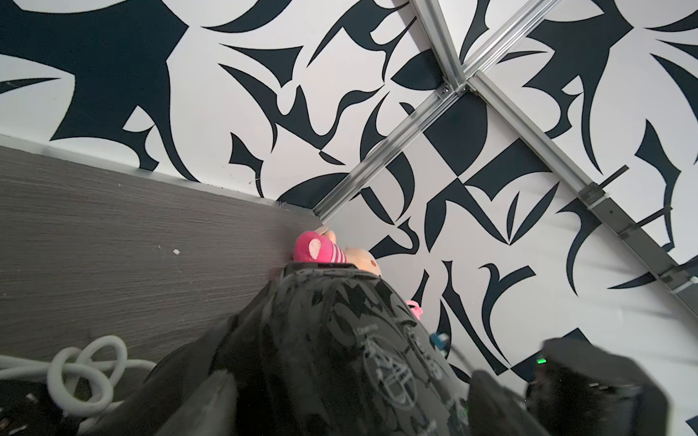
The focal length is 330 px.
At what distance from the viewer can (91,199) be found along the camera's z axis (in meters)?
0.340

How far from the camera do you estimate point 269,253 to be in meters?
0.540

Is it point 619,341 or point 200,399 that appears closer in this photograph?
point 200,399

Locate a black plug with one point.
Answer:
(0,426)

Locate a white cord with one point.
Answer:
(93,362)

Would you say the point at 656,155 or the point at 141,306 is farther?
the point at 656,155

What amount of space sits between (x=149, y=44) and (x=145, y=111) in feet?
0.269

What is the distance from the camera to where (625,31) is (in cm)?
60.3

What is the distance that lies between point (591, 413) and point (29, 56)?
52.4 centimetres

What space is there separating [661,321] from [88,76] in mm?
853

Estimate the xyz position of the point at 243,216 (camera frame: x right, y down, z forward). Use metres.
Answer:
(-0.177, -0.004, 0.548)

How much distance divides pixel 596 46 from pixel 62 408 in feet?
2.875

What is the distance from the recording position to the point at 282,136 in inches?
22.50

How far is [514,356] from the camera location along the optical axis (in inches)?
24.90

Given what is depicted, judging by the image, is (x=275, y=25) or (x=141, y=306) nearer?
(x=141, y=306)

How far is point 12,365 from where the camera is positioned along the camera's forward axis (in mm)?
218

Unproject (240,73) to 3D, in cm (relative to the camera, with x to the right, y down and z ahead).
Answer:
(-14.5, -18.2, 43.2)

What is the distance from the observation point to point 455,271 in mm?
696

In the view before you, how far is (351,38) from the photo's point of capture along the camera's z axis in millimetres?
487
